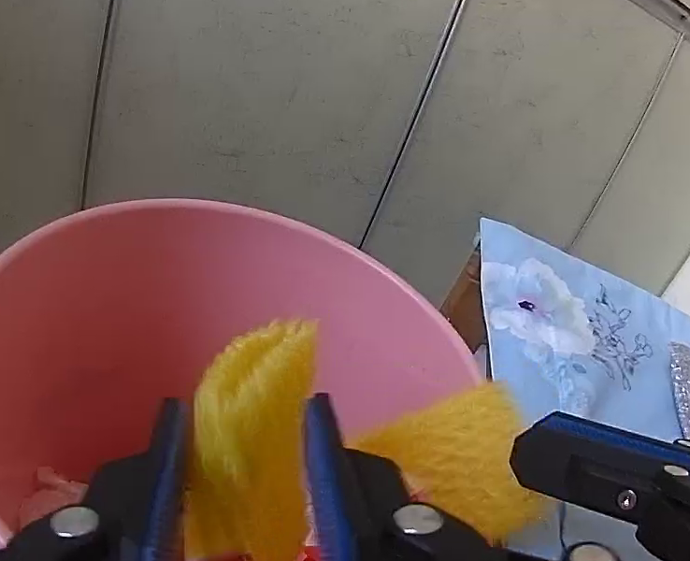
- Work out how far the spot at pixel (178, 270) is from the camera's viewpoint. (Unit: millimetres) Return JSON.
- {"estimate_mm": 292}
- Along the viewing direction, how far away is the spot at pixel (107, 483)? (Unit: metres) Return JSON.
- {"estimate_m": 0.088}
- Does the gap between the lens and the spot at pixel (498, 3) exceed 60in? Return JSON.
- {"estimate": false}
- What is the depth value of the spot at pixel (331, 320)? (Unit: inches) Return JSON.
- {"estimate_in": 12.0}
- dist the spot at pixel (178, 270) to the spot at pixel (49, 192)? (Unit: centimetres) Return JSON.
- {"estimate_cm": 47.1}
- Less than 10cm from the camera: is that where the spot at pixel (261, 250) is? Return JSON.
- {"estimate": false}
